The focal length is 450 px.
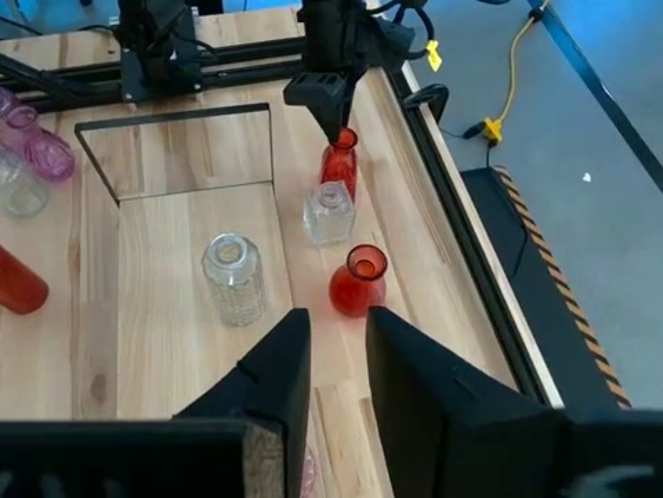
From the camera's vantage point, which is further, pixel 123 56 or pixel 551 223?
pixel 551 223

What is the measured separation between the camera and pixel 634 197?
1.801m

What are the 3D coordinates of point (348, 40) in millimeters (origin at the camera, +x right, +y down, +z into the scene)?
(16, -210, 456)

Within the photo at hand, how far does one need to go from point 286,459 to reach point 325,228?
0.500 metres

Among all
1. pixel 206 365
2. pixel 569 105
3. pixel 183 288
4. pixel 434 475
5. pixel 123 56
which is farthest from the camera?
pixel 569 105

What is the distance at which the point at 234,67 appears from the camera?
2.437 ft

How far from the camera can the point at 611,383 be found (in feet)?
4.668

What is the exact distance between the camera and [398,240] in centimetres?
61.6

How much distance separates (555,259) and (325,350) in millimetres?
1358

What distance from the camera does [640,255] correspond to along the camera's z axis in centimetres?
167.8

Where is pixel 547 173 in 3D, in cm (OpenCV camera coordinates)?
(83.8, -29.4, 181.6)

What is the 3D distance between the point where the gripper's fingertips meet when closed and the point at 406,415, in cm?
3.5

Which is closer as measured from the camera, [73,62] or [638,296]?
[73,62]

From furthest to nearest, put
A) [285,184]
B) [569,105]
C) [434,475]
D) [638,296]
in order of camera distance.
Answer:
[569,105]
[638,296]
[285,184]
[434,475]

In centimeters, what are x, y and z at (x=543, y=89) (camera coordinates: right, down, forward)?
(92.8, -70.3, 204.6)

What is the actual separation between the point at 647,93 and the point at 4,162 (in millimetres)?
2451

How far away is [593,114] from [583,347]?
1085 millimetres

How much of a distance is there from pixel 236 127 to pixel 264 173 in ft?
0.321

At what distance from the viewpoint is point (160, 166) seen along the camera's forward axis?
0.638m

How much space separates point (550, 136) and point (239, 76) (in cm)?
159.2

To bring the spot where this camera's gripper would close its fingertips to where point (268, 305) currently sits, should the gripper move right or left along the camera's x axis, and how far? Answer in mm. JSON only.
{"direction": "left", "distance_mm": 74}

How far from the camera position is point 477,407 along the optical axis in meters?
0.063

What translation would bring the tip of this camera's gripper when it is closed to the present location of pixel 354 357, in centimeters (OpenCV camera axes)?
(2.4, 11.0, 42.7)

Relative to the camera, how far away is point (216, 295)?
441mm

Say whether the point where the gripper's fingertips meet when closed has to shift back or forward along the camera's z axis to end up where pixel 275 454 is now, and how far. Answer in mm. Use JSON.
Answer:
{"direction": "back", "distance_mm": 60}

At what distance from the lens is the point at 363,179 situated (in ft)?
2.157

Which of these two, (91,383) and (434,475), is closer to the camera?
(434,475)
